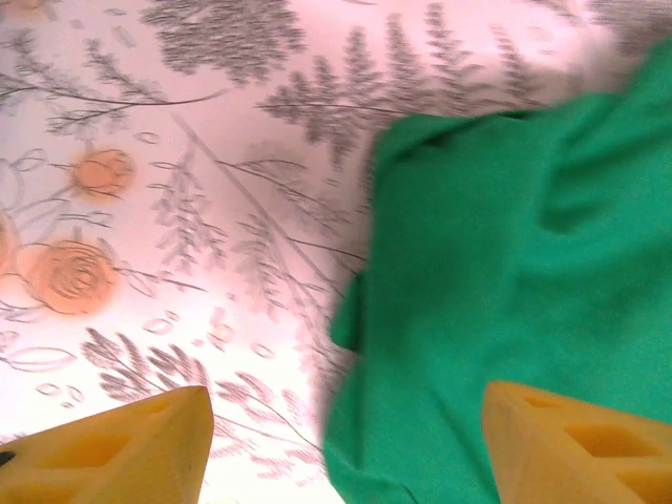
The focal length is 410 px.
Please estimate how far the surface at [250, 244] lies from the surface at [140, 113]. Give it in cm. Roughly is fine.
~6 centimetres
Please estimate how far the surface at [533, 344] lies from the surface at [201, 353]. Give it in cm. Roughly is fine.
~13 centimetres
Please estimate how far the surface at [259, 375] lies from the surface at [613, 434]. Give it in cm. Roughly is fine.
~12 centimetres
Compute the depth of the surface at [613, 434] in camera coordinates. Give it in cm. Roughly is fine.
~7 centimetres
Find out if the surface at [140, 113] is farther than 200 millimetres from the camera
No
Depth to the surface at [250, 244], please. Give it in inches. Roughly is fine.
~6 inches
